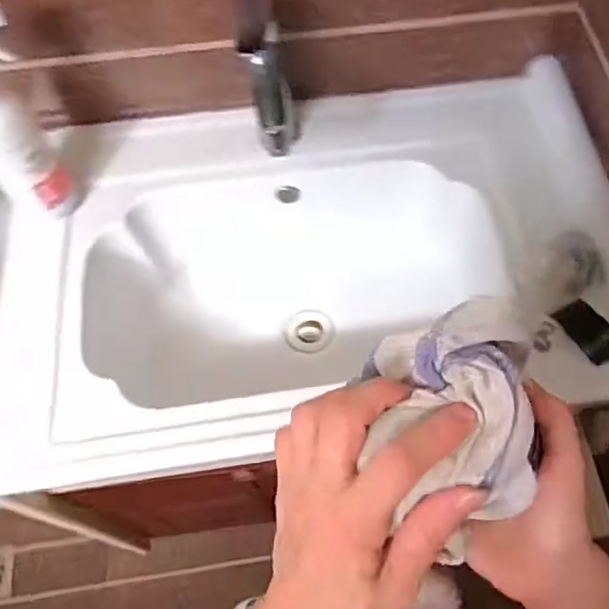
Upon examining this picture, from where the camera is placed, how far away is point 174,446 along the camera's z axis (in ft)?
2.199

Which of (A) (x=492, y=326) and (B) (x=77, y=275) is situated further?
(B) (x=77, y=275)

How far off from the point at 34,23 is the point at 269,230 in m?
0.339

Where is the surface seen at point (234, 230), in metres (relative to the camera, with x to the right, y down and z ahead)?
(-0.088, -0.096, 0.809)

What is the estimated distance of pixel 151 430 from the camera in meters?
0.655

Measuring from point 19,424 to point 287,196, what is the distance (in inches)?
15.63

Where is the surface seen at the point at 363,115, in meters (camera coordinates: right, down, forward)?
(0.077, -0.240, 0.776)

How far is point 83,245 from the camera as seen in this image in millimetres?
744

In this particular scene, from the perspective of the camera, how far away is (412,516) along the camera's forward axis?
9.77 inches

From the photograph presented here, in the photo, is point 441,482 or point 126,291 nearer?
point 441,482

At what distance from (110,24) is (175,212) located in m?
0.218

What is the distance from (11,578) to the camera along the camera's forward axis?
1.364 meters

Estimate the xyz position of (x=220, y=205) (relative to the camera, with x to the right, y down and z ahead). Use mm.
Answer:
(-104, -126, 797)

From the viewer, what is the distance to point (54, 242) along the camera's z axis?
743 millimetres

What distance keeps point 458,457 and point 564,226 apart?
1.612 feet

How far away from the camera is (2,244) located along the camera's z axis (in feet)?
2.406

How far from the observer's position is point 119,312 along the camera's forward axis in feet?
2.308

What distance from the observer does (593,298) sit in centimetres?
61.6

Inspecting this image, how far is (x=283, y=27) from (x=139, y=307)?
362 mm

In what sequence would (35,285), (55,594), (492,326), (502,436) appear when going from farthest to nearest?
(55,594), (35,285), (492,326), (502,436)

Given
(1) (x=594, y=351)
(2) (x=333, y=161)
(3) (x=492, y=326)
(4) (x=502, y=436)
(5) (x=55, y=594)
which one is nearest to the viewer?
(4) (x=502, y=436)

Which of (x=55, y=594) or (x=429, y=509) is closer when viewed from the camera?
(x=429, y=509)

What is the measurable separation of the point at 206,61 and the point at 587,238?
522 millimetres
